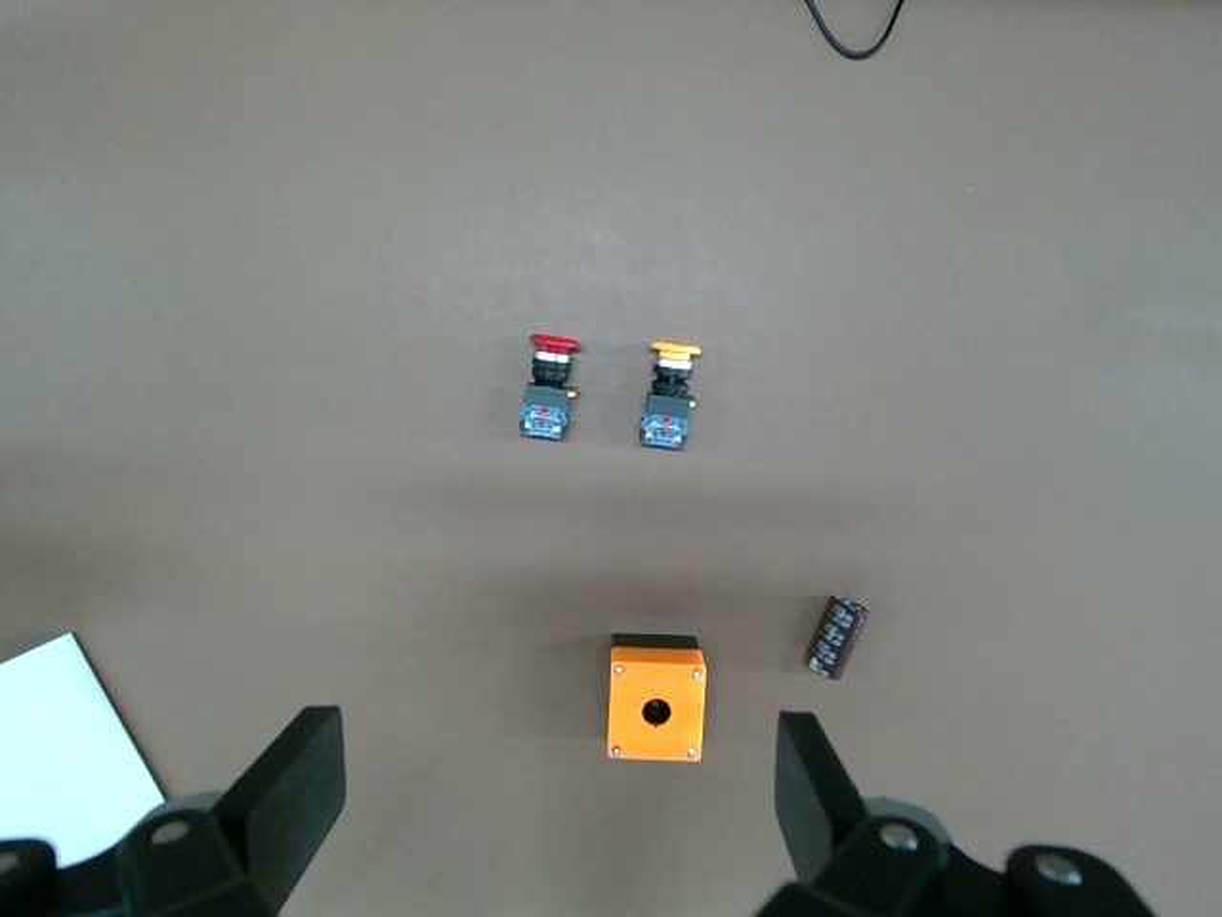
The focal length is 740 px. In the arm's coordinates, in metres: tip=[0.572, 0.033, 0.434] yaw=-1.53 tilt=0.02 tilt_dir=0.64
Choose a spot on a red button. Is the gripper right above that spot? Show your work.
Red button: at (548, 388)
Going straight down, the gripper lands at: (604, 482)
Error right in the image ≈ -0.040 m
Error up in the image ≈ 0.077 m
Image right, in the arm's axes = (cos(yaw), sin(yaw)) = (cos(-1.53), sin(-1.53)) = (0.041, -0.999)
Image up, in the arm's axes = (-sin(yaw), cos(yaw)) = (0.999, 0.041)
Move = error right × image right + error up × image up = -0.040 × (0.041, -0.999) + 0.077 × (0.999, 0.041) = (0.075, 0.043) m
New position = tip + move = (0.572, 0.033) + (0.075, 0.043) = (0.647, 0.076) m
Length of the move = √(0.075² + 0.043²) = 0.086 m
Lined up (within 0.02 m)? 0.086 ≥ 0.02, so no
